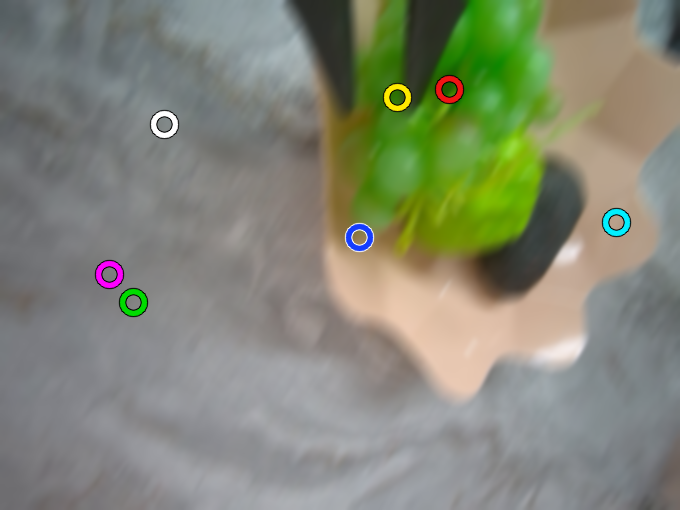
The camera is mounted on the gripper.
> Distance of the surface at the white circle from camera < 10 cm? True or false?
false
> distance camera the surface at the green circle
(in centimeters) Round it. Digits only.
17
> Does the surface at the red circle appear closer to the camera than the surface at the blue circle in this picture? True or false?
true
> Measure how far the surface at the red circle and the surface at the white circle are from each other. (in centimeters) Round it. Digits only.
14
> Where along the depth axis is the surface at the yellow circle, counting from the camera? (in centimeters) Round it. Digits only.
10
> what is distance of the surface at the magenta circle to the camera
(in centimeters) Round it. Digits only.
17
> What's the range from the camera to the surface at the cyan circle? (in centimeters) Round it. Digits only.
18
